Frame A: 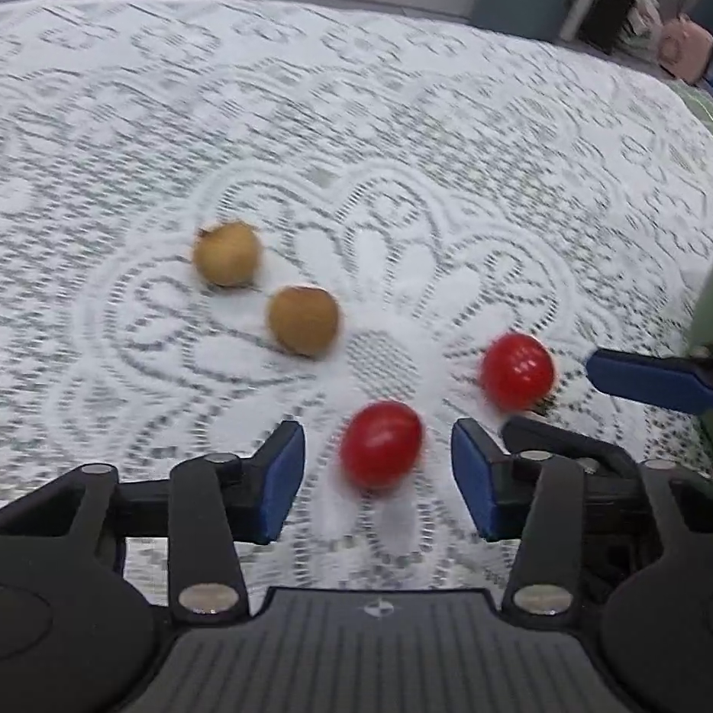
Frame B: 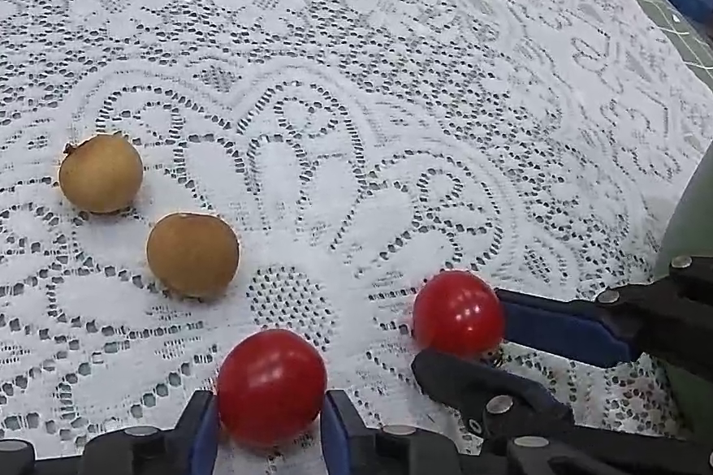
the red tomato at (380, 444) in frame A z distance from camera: 180 mm
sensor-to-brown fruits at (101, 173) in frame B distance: 187 mm
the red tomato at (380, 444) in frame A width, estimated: 26 mm
